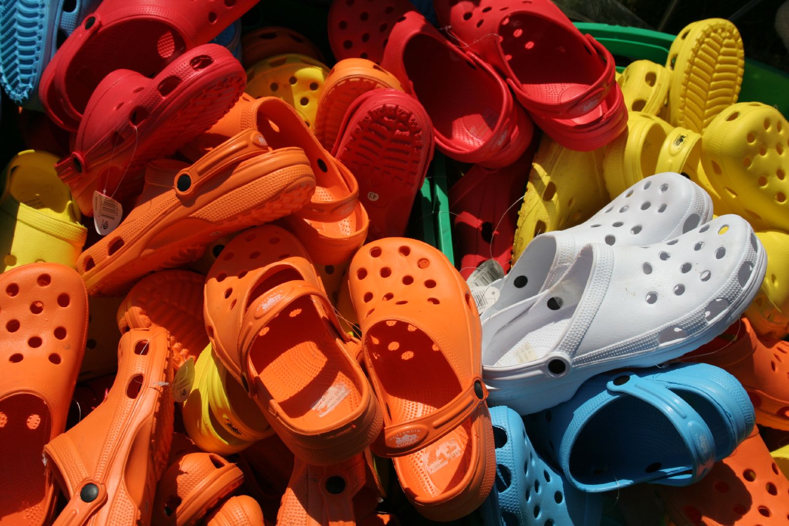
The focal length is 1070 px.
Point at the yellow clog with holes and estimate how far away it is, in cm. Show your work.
Pixel: (559, 191)
Edge pixels: (512, 259), (600, 148)
Span in the image = √((600 - 512)² + (259 - 148)²) = 142 px
Real span ≈ 14.5 cm
Depth = focal length · real span / span in the image = 1070 · 14.5 / 142 = 109.3 cm
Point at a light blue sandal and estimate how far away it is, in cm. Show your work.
Pixel: (645, 427)
Edge pixels: (537, 445), (752, 407)
Span in the image = √((752 - 537)² + (445 - 407)²) = 218 px
Real span ≈ 18.7 cm
Depth = focal length · real span / span in the image = 1070 · 18.7 / 218 = 91.8 cm
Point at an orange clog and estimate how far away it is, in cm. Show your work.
Pixel: (424, 373)
Edge pixels: (394, 238), (457, 517)
Span in the image = √((457 - 394)² + (517 - 238)²) = 286 px
Real span ≈ 24.8 cm
Depth = focal length · real span / span in the image = 1070 · 24.8 / 286 = 92.8 cm
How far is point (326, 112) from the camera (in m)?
1.047
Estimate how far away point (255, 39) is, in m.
1.153
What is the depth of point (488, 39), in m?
1.100
